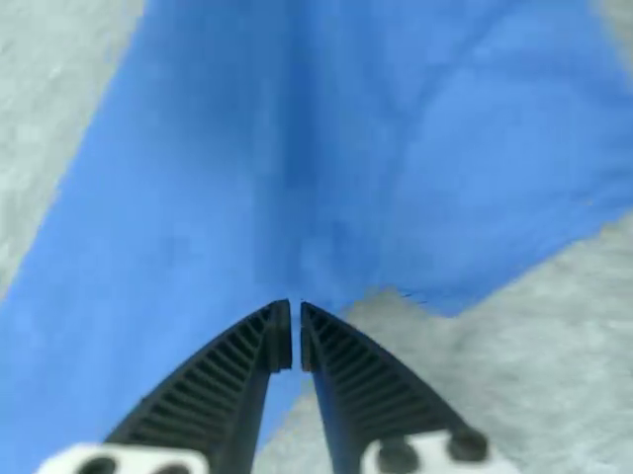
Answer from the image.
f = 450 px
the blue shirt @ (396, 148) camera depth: 191 millimeters
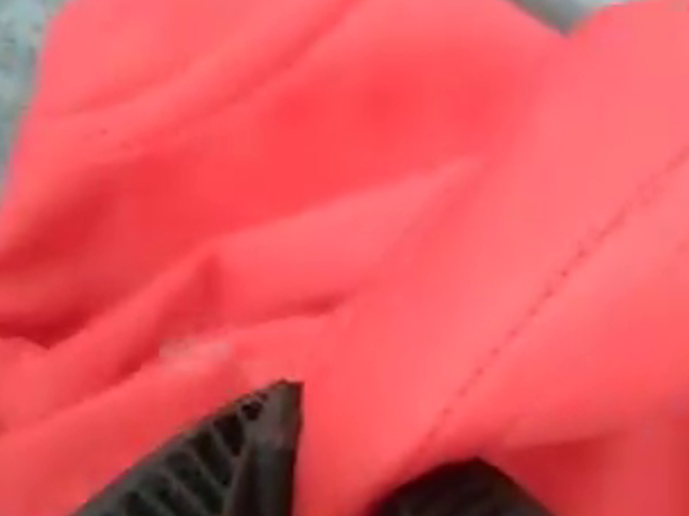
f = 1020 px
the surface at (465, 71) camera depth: 165 millimeters
